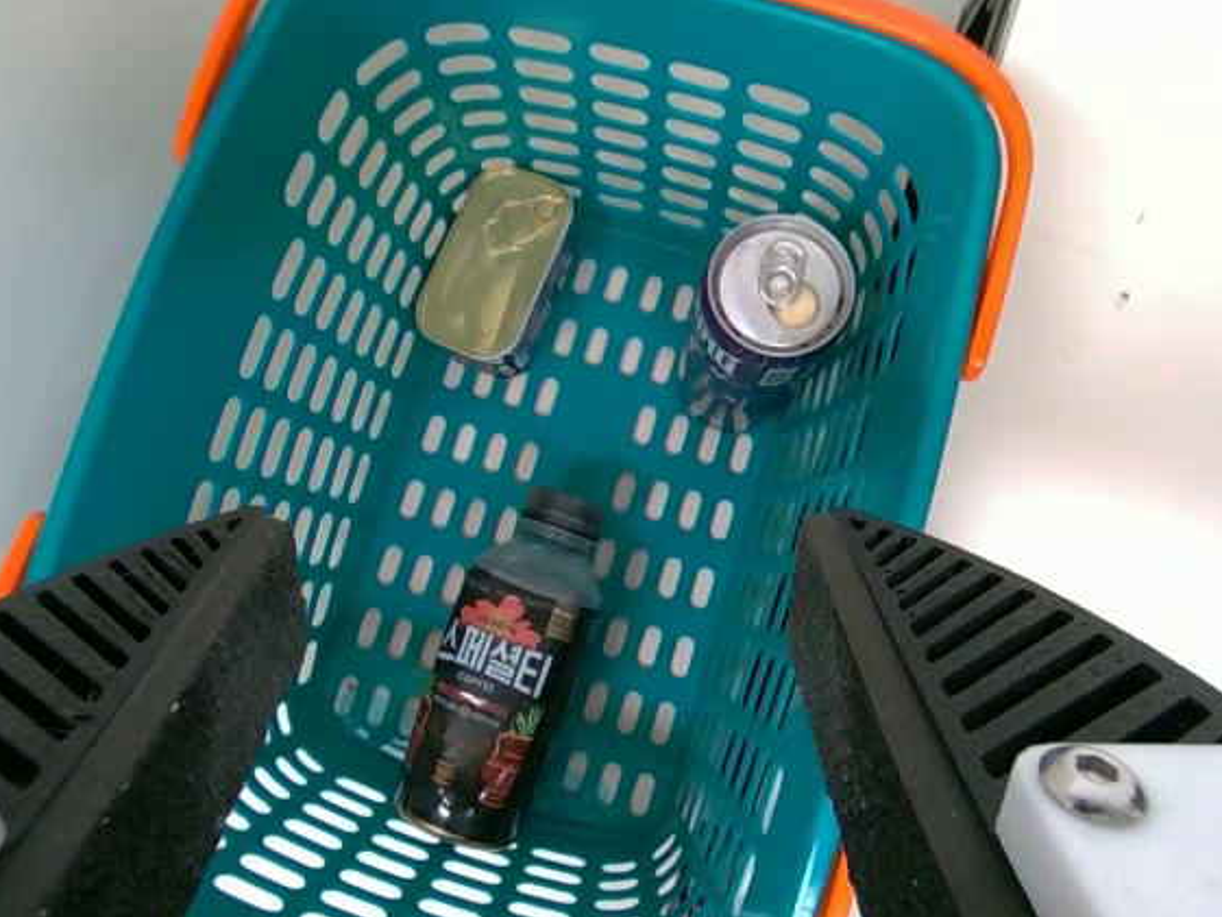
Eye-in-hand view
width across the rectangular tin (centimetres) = 5.8
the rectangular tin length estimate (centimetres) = 10.4
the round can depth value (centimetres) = 31.5
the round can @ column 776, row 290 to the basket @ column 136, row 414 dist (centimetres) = 22.6
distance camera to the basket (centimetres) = 27.8
